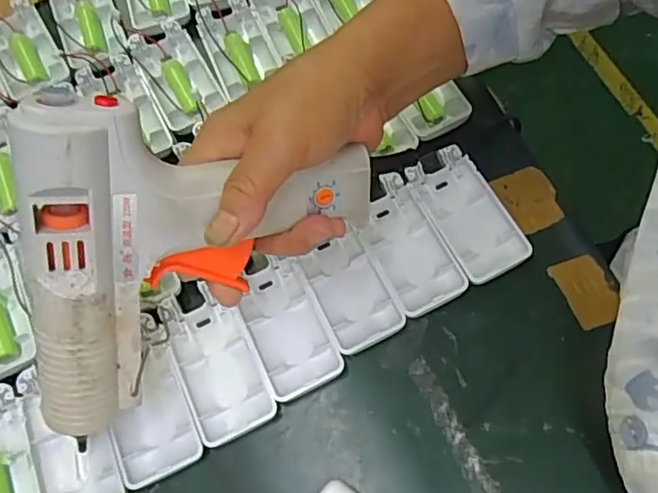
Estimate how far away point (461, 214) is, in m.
0.376
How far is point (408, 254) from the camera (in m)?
0.368
